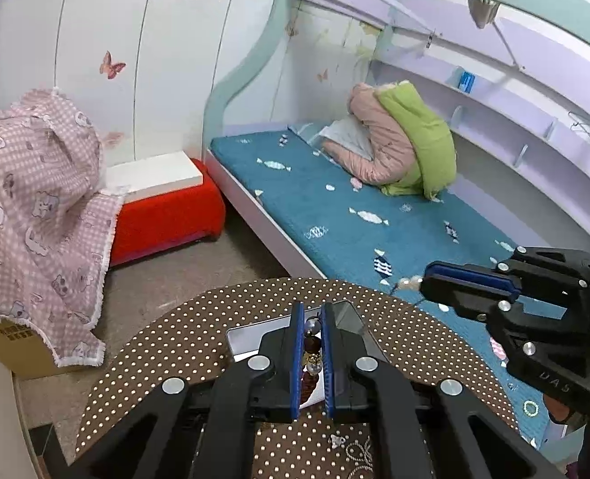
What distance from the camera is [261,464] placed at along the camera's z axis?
201 millimetres

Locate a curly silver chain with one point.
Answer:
[360, 467]

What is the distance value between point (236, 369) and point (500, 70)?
1.840m

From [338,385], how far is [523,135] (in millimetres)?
1658

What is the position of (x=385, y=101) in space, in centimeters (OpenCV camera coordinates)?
(43.8, -68.2, 117.7)

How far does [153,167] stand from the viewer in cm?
115.0

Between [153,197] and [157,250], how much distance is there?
0.918 ft

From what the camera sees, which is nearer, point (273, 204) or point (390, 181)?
point (273, 204)

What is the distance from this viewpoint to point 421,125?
3.817 feet

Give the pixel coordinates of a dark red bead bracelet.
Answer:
[312,346]

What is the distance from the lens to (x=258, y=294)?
0.367 m

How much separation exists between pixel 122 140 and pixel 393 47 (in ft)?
5.888

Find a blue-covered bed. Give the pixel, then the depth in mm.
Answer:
[356,221], 1056 mm

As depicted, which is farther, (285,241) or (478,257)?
(478,257)

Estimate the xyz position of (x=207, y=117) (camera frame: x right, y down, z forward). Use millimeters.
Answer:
(-461, -626, 1274)

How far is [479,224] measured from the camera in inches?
51.15

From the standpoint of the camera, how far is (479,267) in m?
0.133

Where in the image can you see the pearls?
(407, 284)

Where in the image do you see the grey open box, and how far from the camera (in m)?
[239, 339], 0.243 m

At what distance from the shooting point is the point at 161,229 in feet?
3.728

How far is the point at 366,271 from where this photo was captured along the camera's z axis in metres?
0.852

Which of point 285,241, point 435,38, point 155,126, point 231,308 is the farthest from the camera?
point 435,38

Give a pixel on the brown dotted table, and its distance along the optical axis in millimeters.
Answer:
[167, 356], 270 millimeters
